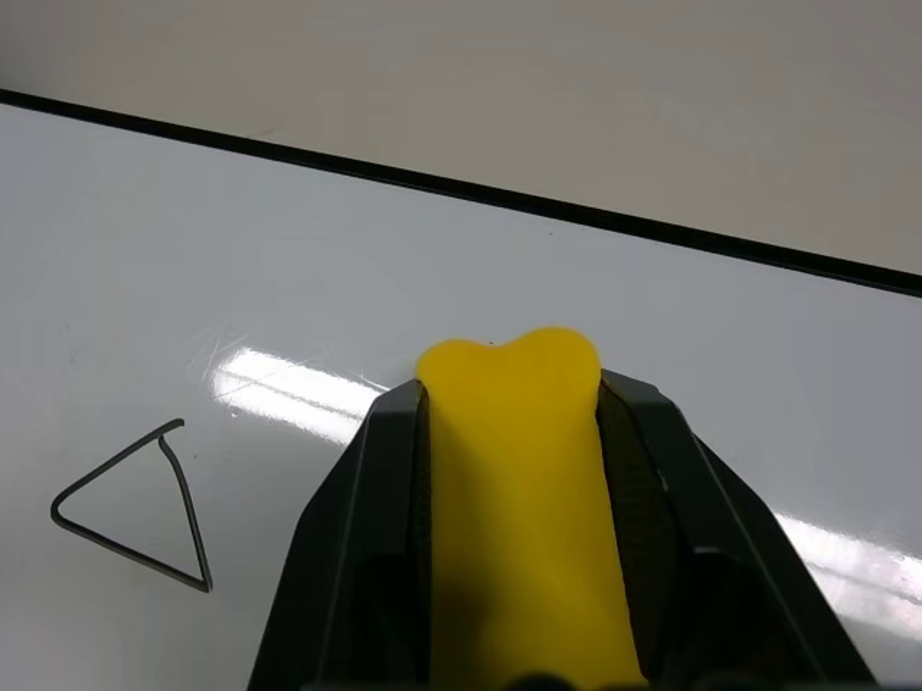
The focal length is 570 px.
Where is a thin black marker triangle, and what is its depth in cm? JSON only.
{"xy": [203, 583], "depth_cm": 11.6}
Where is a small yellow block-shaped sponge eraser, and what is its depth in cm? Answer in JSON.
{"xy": [529, 601], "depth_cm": 8.0}
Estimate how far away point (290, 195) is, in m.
0.145
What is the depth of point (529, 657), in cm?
7.6
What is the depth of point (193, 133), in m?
0.167
